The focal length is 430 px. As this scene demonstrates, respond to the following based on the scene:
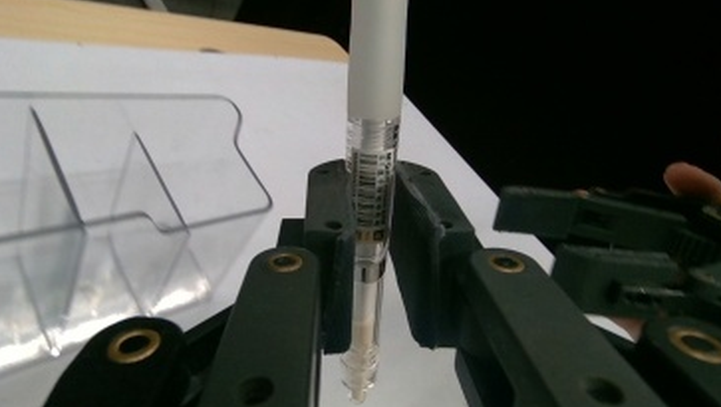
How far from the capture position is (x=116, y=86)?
0.314m

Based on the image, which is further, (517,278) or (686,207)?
(686,207)

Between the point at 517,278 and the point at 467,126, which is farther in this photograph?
the point at 467,126

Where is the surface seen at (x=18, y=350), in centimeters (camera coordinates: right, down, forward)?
(-13.7, 5.9, 16.6)

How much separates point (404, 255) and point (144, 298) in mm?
150

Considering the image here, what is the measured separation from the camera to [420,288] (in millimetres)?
87

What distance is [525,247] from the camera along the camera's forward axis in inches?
19.40

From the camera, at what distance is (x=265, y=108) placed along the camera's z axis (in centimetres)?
40.0

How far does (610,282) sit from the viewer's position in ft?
0.510

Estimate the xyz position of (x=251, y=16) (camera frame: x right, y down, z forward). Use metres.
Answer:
(-0.337, -0.576, 1.300)

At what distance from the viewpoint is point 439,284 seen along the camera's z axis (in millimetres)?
83

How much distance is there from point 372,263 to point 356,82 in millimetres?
43

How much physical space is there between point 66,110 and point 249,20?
1293mm

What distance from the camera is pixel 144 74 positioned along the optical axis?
0.339 metres

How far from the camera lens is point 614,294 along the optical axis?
157mm

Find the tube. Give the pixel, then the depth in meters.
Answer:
(370,183), 0.097 meters

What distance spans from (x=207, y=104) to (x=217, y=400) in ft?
0.591
